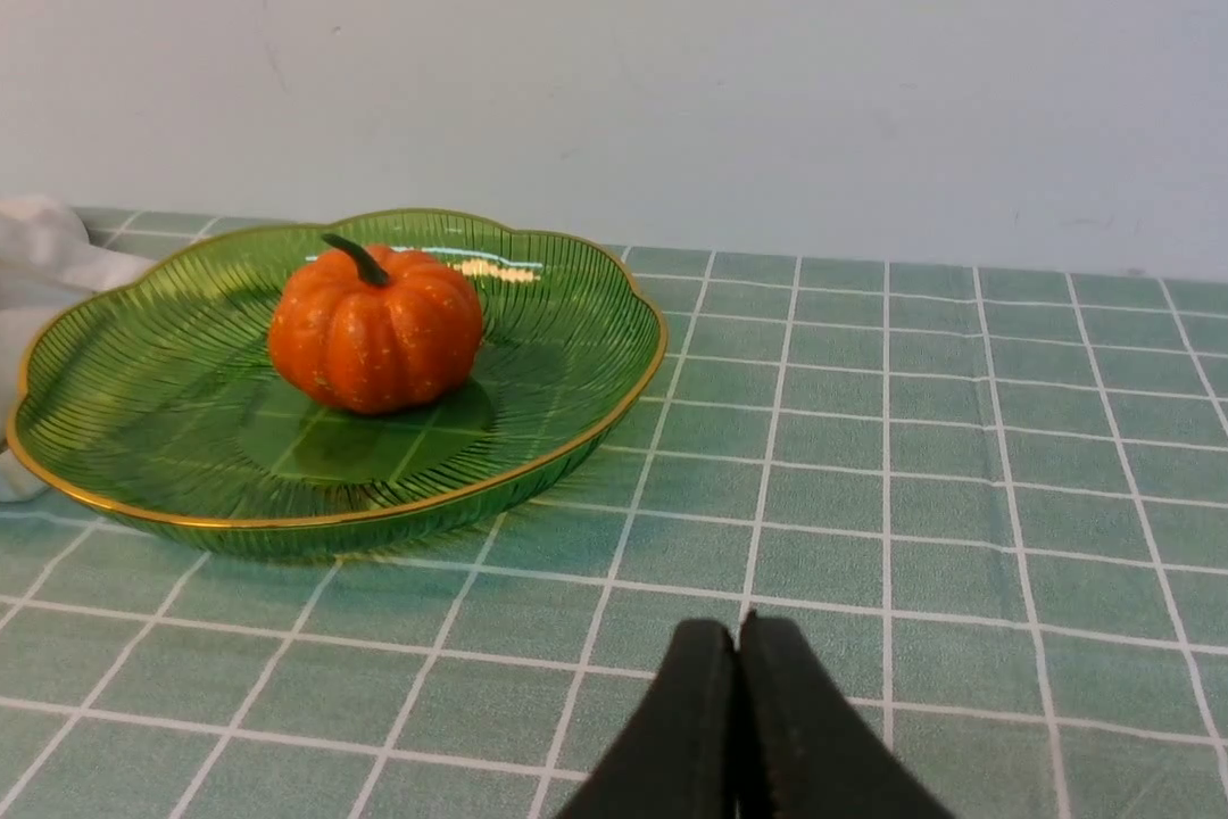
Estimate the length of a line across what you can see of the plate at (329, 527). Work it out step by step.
Real size ≈ 23.6 cm
Edges: (9, 428), (666, 349)
Apparent size = sqrt((666 - 9)^2 + (428 - 349)^2) = 662 px
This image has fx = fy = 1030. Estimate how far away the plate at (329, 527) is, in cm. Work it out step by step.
Depth = focal length * real size / apparent size = 1030 * 23.6 / 662 = 36.7 cm
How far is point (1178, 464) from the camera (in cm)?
40.0
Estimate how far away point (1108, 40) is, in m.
0.474
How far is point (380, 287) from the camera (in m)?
0.418
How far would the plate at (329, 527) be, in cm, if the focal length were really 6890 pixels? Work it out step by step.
Depth = focal length * real size / apparent size = 6890 * 23.6 / 662 = 245.6 cm
